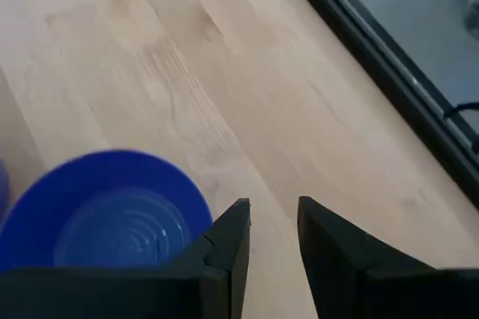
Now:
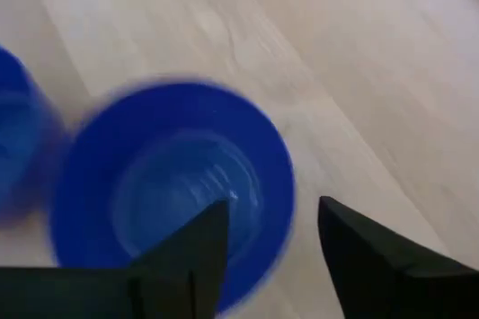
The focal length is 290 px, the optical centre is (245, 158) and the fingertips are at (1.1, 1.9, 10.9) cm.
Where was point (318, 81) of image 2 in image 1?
[244, 147]
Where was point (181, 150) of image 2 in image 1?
[118, 203]
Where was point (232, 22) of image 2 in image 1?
[175, 92]
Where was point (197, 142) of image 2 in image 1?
[132, 196]
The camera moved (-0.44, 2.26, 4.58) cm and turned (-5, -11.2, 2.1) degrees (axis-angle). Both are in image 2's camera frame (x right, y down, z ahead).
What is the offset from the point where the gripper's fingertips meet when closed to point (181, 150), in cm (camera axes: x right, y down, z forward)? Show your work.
Match in image 1: (118, 203)
Lens distortion: small
Corrected for the turn = (118, 203) rotated by (5, 11.2, -2.1) degrees = (183, 179)
Disparity in y = 179 - 150 = 29 px
Pixels from centre = 179 - 158 = 21 px
Depth = (focal length · move down - pixels from centre · move ahead) / disparity = (290 · 2.26 - 21 · 4.58) / 29 = (655.4 - 96.18) / 29 = 559.22 / 29 = 19.3 cm
Right of the camera = (x - centre x) · depth / focal length = (181 - 245) · 19.3 / 290 = -4.3 cm
Down from the camera = (y - centre y) · depth / focal length = (150 - 158) · 19.3 / 290 = -0.5 cm
From the fingertips = (right, down, depth) - fingertips = (-4.3, -0.5, 19.3) - (1.1, 1.9, 10.9) = (-5.4, -2.4, 8.4) cm
If I closed now, would that point be between the fingertips? no
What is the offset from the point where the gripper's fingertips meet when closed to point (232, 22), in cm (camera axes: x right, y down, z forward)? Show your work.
Match in image 1: (175, 92)
Lens distortion: small
Corrected for the turn = (175, 92) rotated by (5, 11.2, -2.1) degrees = (229, 69)
Disparity in y = 69 - 22 = 47 px
Pixels from centre = 69 - 158 = -89 px
Depth = (focal length · move down - pixels from centre · move ahead) / disparity = (290 · 2.26 - (-89) · 4.58) / 47 = (655.4 - (-407.62)) / 47 = 1063.02 / 47 = 22.6 cm
Right of the camera = (x - centre x) · depth / focal length = (232 - 245) · 22.6 / 290 = -1.0 cm
Down from the camera = (y - centre y) · depth / focal length = (22 - 158) · 22.6 / 290 = -10.6 cm
From the fingertips = (right, down, depth) - fingertips = (-1.0, -10.6, 22.6) - (1.1, 1.9, 10.9) = (-2.1, -12.5, 11.7) cm
If I closed now, would that point be between the fingertips? no
